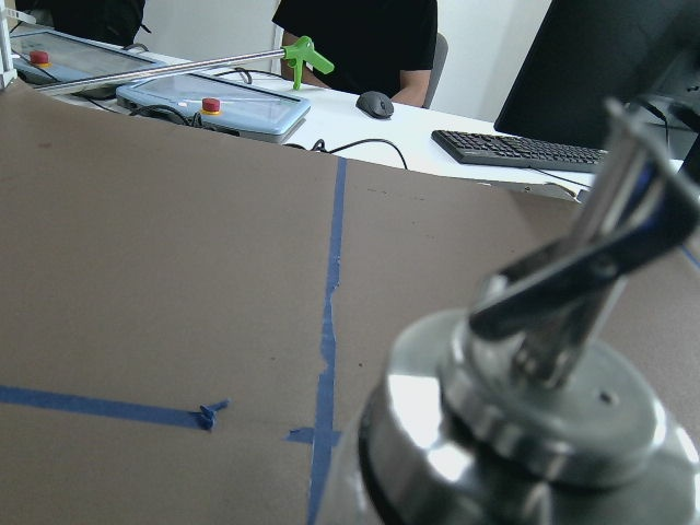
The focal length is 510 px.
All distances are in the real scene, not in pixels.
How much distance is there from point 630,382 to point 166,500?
0.207 metres

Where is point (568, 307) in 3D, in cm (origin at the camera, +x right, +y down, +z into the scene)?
(3.3, 0.7, 7.7)

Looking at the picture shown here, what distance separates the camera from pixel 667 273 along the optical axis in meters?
0.528

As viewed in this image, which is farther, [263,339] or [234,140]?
[234,140]

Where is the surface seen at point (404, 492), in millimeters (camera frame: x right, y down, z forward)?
(9, 39, 86)

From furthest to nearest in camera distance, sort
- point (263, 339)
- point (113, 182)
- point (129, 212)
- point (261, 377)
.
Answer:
point (113, 182), point (129, 212), point (263, 339), point (261, 377)

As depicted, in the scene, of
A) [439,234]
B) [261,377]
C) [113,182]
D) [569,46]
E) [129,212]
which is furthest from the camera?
[569,46]

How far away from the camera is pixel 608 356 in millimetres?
94

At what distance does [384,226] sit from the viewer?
0.483 metres

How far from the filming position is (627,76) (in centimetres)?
68.0

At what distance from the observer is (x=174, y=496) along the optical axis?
22.7 centimetres

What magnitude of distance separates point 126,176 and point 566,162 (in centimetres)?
90.3

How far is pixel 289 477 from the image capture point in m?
0.246

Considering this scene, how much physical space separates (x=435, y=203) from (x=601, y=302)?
485 mm

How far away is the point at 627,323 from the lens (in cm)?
42.9

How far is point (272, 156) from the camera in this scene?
0.569m

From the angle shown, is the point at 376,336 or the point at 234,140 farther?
the point at 234,140

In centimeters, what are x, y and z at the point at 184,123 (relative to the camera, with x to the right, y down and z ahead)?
(-26.9, -22.2, 81.5)

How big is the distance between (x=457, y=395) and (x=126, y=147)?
511mm

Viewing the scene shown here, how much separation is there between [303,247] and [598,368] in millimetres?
345

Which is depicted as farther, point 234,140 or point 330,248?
point 234,140

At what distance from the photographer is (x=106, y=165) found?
47.0cm

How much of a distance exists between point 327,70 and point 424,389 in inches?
47.31
